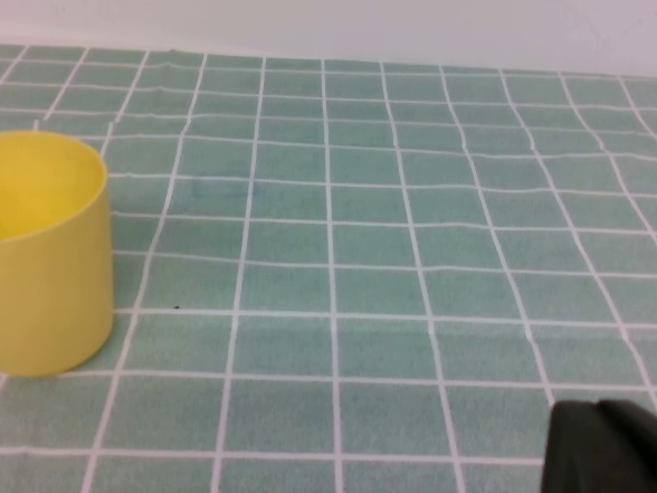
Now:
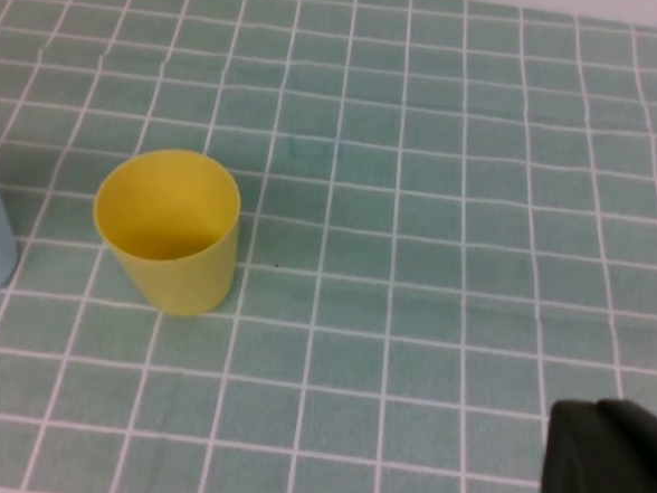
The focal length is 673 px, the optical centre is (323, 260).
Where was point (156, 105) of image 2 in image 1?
hidden
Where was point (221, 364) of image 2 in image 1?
[91, 436]
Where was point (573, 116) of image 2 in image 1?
[518, 146]
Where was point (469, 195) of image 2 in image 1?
[417, 221]
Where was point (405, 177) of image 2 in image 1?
[336, 208]
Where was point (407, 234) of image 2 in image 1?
[347, 263]
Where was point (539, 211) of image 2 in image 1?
[503, 231]
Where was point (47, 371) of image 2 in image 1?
out of view
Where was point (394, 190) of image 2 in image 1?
[326, 222]
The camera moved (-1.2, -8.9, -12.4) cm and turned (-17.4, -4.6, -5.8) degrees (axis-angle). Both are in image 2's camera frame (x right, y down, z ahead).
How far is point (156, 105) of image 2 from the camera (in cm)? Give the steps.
In image 1: hidden, so can't triangulate
Depth ≈ 52.7 cm
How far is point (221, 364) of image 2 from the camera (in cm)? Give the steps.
In image 1: (91, 436)
Lens distortion: small
Corrected for the turn = (91, 436) rotated by (17.4, 4.6, 5.8) degrees = (150, 206)
Parallax in y = 206 − 364 = -158 px
Pixels from centre = 206 − 260 = -54 px
Depth = (focal length × move down − pixels from centre × move ahead) ÷ parallax = (673 × (-8.9) − (-54) × (-12.4)) ÷ (-158) = (-5989.7 − 669.6) ÷ (-158) = -6659.3 ÷ (-158) = 42.1 cm
